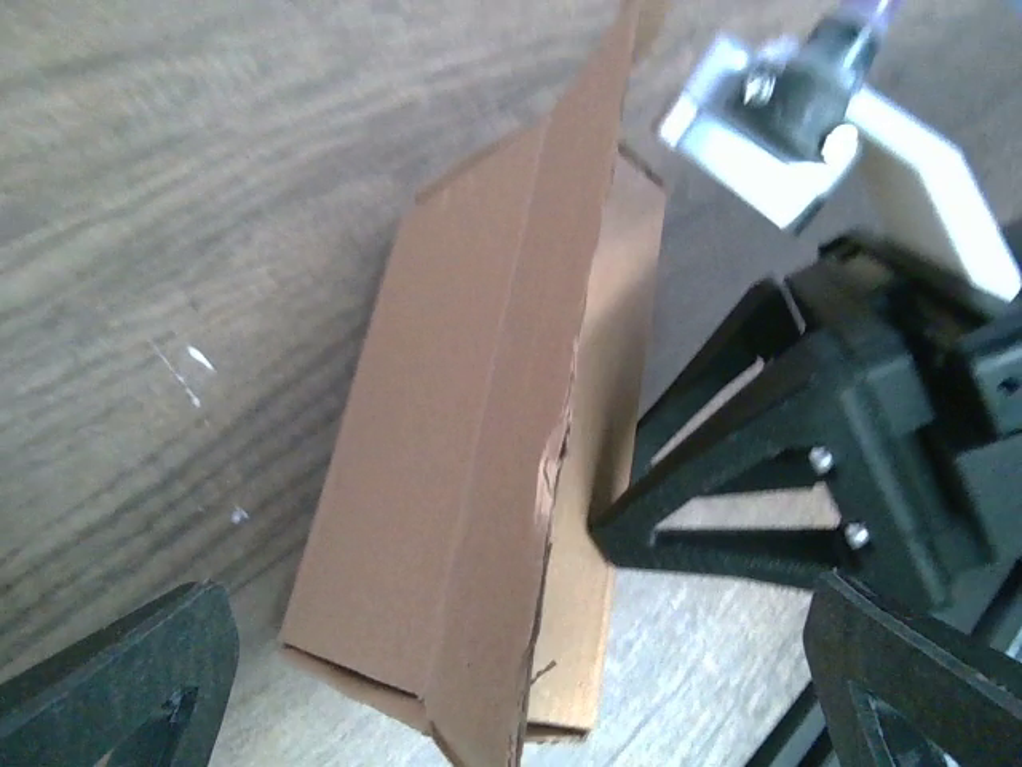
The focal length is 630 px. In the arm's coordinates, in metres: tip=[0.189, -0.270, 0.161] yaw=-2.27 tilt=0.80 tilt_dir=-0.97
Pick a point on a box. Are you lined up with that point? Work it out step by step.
Box: pixel (449, 606)
Where the gripper would land if it went straight down: (482, 614)
Offset right in the picture ≈ -0.004 m
Offset up in the picture ≈ 0.002 m
Picture right, in the arm's axes = (cos(yaw), sin(yaw)) = (cos(-2.27), sin(-2.27)) = (-0.644, -0.765)
Picture up, in the arm's axes = (-sin(yaw), cos(yaw)) = (0.765, -0.644)
Move = offset right × picture right + offset up × picture up = -0.004 × (-0.644, -0.765) + 0.002 × (0.765, -0.644) = (0.004, 0.002) m
New position = tip + move = (0.189, -0.270) + (0.004, 0.002) = (0.193, -0.268) m
Distance to move = √(0.004² + 0.002²) = 0.004 m
Lined up (within 0.02 m)? 0.004 < 0.02, so yes
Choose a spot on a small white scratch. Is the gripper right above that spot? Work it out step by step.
Small white scratch: pixel (162, 355)
Where the gripper would land if it went straight down: (482, 614)
Offset right in the picture ≈ -0.102 m
Offset up in the picture ≈ 0.093 m
Picture right, in the arm's axes = (cos(yaw), sin(yaw)) = (cos(-2.27), sin(-2.27)) = (-0.644, -0.765)
Picture up, in the arm's axes = (-sin(yaw), cos(yaw)) = (0.765, -0.644)
Move = offset right × picture right + offset up × picture up = -0.102 × (-0.644, -0.765) + 0.093 × (0.765, -0.644) = (0.137, 0.018) m
New position = tip + move = (0.189, -0.270) + (0.137, 0.018) = (0.326, -0.252) m
Distance to move = √(0.137² + 0.018²) = 0.138 m
Lined up (within 0.02 m)? 0.138 ≥ 0.02, so no
